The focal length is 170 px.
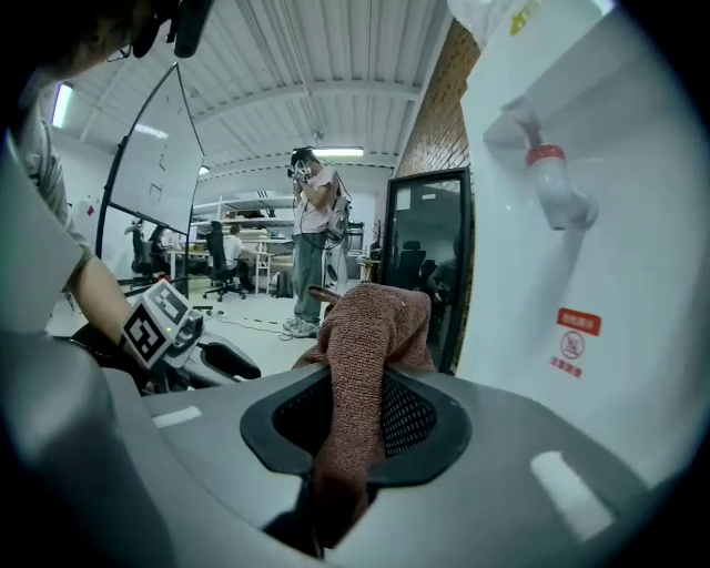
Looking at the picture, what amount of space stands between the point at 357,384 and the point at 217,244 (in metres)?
2.75

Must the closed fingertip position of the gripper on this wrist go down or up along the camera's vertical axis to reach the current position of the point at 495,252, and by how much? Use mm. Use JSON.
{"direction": "up", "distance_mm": 76}

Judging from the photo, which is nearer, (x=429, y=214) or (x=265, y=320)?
(x=429, y=214)

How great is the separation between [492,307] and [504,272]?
0.03 metres

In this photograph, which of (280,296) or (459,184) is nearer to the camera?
(459,184)

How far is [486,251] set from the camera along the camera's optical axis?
132 millimetres

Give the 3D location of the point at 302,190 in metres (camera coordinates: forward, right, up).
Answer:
(1.211, -0.439, 0.706)

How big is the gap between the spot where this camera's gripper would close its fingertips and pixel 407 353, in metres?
0.04

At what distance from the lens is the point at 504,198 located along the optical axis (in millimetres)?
113

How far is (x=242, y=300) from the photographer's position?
2244 millimetres

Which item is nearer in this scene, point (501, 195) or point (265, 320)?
point (501, 195)

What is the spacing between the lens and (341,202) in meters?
1.28

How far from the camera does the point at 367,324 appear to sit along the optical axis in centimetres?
9.3

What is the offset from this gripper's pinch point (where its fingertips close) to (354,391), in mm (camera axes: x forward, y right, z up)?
(-25, 5, -9)

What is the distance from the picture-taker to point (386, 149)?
2.78 metres

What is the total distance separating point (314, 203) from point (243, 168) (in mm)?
3606

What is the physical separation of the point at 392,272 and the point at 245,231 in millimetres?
3282

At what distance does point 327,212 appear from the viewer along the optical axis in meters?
1.25

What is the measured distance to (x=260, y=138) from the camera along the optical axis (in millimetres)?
2318

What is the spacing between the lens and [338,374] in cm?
8.1

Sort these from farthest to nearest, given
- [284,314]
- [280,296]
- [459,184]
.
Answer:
[280,296], [284,314], [459,184]

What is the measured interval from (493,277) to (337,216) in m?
1.29

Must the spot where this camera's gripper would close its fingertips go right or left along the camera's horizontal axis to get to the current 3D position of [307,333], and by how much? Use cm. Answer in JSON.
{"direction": "left", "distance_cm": 40.3}

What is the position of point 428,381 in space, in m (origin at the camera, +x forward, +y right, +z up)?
(0.071, 0.035, -0.050)

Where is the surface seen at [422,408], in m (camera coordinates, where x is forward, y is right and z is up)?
(0.061, 0.029, -0.059)

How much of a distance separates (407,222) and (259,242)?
3032mm

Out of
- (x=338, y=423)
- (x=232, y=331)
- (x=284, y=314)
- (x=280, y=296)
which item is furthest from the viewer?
(x=280, y=296)
